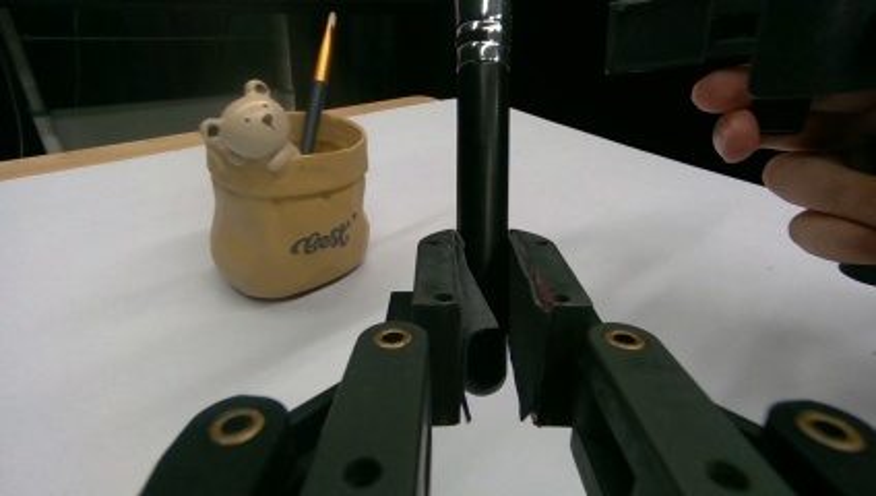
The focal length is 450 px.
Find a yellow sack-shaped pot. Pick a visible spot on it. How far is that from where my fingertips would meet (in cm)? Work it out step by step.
Where the fingertips would meet: pixel (476, 278), depth ≈ 11.4 cm
Yellow sack-shaped pot: pixel (290, 222), depth ≈ 21.2 cm
Forward = object depth − fingertip depth = 21.2 − 11.4 = 9.8 cm
Right of the fingertips ≈ -8.0 cm
Down from the fingertips ≈ -2.0 cm
Total distance = √(forward² + right² + down²) = √(9.8² + (-8.0)² + (-2.0)²) = 12.8 cm
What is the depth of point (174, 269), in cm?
25.1
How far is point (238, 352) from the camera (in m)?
0.20
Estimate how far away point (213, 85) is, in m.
1.60
